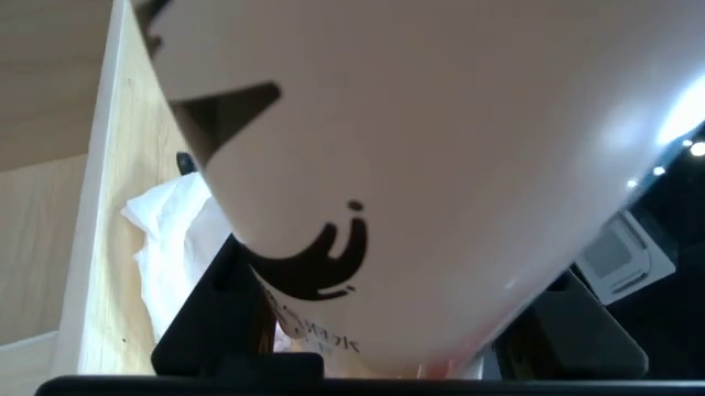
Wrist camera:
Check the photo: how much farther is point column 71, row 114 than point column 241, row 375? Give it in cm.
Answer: 86.2
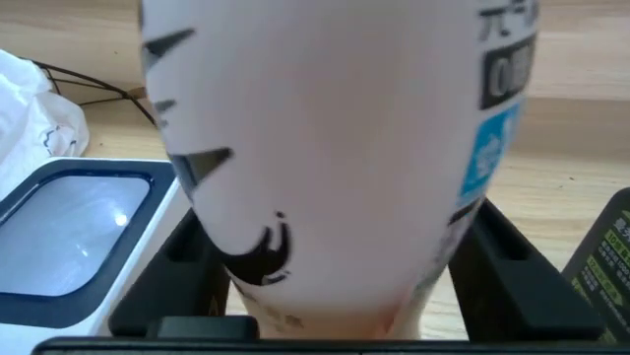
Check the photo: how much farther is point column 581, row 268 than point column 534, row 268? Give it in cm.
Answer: 4.2
